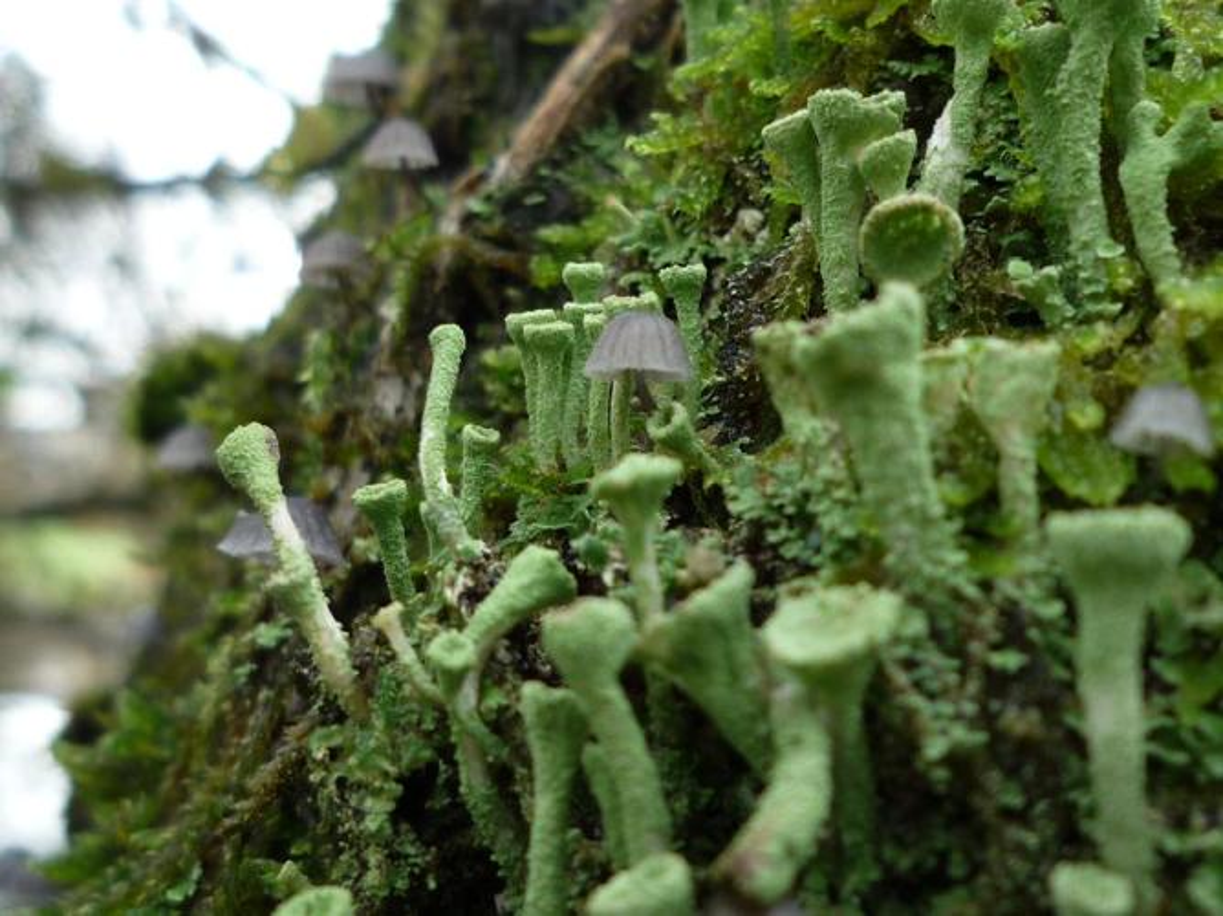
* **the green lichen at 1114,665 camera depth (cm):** 8.2
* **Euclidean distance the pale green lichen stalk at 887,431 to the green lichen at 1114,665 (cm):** 1.7
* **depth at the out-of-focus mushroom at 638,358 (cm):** 10.6
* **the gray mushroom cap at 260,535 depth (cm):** 14.1
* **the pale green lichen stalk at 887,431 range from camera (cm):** 8.7
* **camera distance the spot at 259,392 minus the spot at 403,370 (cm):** 3.7
